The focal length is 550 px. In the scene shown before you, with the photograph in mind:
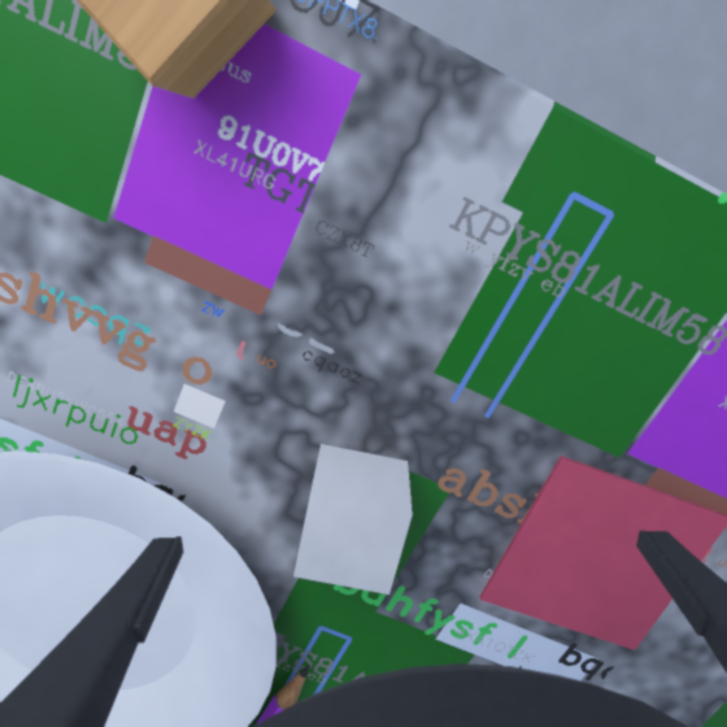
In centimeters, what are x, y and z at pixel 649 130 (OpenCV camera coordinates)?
(47.8, -38.9, 92.1)

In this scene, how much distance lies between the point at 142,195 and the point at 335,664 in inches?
7.97

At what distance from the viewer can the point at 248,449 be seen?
0.203 metres

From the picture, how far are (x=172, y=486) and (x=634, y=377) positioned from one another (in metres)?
0.171

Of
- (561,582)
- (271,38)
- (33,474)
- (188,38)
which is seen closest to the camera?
(188,38)

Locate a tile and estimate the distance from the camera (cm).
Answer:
(595,553), 21.1 cm

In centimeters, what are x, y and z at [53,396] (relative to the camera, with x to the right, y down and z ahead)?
(-11.1, 1.2, 19.8)

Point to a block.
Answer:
[355,519]

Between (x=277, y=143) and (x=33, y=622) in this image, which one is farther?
(x=33, y=622)

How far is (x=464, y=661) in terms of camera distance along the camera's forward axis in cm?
23.6

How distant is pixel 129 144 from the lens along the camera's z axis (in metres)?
0.167

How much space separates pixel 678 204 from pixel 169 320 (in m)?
0.166

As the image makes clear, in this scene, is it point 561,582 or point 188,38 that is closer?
point 188,38

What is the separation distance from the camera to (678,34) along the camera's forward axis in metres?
0.871

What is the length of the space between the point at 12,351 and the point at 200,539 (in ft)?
0.305

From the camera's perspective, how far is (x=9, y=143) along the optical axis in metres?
0.168

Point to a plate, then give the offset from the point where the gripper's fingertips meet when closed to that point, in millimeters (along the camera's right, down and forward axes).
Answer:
[83, 554], offset (-121, 35, 91)

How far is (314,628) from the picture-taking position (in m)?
0.232

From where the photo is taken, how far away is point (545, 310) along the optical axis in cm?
18.1

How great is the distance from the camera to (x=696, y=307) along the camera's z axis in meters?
0.179
